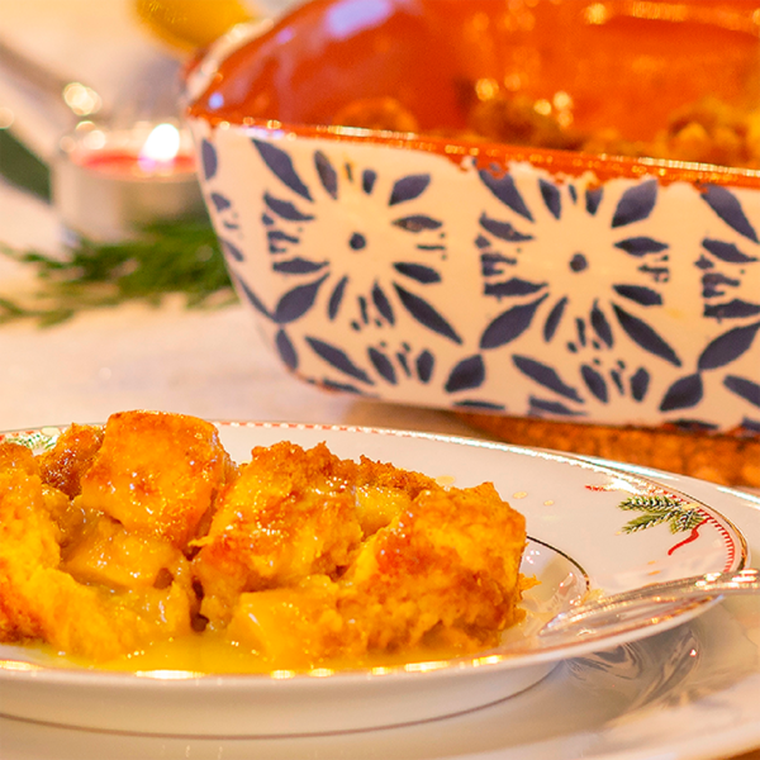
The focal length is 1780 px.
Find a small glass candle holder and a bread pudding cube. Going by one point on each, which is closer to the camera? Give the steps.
Small glass candle holder: pixel (124, 179), depth ≈ 72.8 cm
Bread pudding cube: pixel (278, 526), depth ≈ 31.6 cm
Comparison: 31.6 < 72.8
Closer to the camera: bread pudding cube
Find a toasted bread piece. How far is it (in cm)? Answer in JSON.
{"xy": [156, 473], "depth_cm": 32.4}
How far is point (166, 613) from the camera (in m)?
0.311
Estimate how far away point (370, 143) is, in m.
0.444
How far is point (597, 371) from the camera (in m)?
0.454
